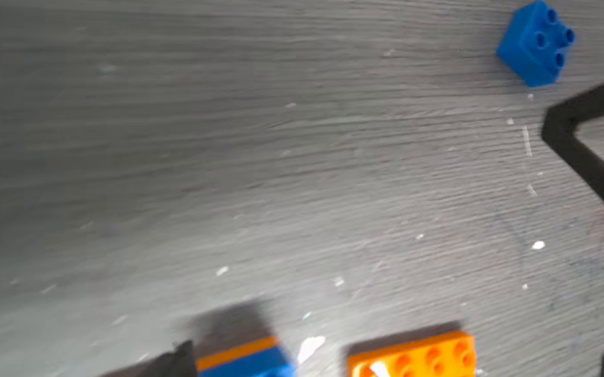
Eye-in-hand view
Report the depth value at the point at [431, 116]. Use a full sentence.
Along the camera's viewing axis, the point at [431, 116] is 21.3cm out.
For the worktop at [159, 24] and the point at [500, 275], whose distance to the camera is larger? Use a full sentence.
From the camera's viewpoint, the farther of the worktop at [159, 24] and the point at [500, 275] is the point at [500, 275].
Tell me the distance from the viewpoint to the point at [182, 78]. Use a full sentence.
The estimated depth of the point at [182, 78] from the camera is 18.1cm.
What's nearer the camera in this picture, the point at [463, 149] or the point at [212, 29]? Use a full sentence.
Depth-wise, of the point at [463, 149] and the point at [212, 29], the nearer is the point at [212, 29].
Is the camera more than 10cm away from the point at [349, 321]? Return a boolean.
true
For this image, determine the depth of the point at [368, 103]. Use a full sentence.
The distance between the lens and the point at [368, 103] is 20.3cm.
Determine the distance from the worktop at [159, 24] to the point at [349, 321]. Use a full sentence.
The distance of the worktop at [159, 24] from the point at [349, 321] is about 14.1cm.
